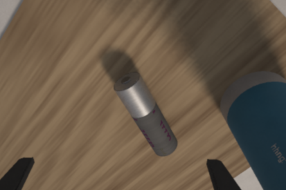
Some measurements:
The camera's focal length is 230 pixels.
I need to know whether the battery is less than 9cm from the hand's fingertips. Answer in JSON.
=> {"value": true}
